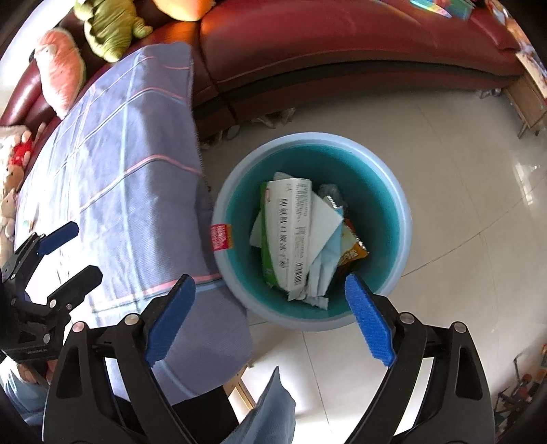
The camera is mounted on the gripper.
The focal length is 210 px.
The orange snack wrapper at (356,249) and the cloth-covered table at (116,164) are thirty-six centimetres apart.
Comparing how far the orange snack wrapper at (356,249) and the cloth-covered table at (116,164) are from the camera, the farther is the orange snack wrapper.
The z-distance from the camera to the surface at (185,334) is sixteen centimetres.
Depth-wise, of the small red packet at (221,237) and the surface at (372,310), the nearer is the surface at (372,310).
